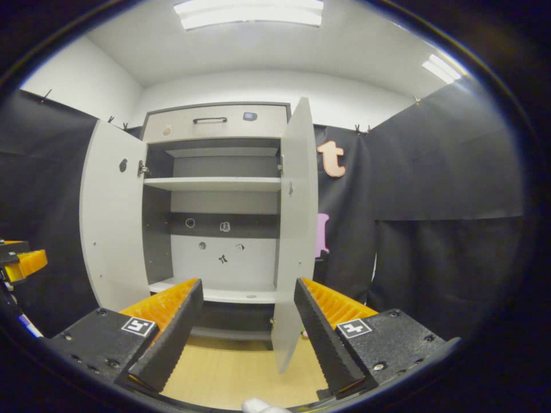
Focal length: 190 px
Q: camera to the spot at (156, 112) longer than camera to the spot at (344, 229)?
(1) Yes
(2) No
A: (2)
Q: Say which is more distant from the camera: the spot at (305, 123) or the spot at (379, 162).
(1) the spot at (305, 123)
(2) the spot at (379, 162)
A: (2)
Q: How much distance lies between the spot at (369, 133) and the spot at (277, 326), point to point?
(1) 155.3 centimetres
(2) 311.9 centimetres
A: (1)
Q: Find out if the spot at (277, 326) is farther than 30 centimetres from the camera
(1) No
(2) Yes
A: (2)
